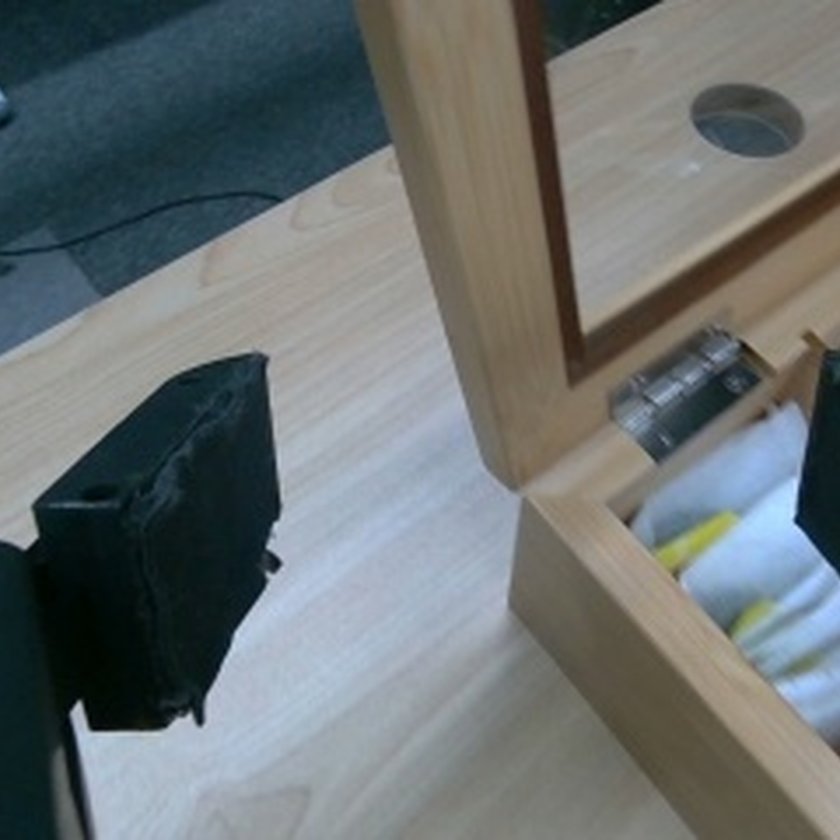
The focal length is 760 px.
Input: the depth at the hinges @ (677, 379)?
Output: 17.2 cm
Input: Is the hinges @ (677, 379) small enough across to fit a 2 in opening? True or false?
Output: true
